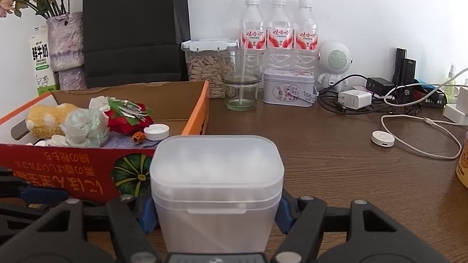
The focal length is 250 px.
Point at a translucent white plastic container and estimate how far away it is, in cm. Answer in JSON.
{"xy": [216, 186], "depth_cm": 9.5}
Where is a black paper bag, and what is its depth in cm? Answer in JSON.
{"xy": [133, 20], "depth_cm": 49.3}
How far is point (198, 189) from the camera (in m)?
0.095
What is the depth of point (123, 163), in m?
0.205
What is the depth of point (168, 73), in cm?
52.7
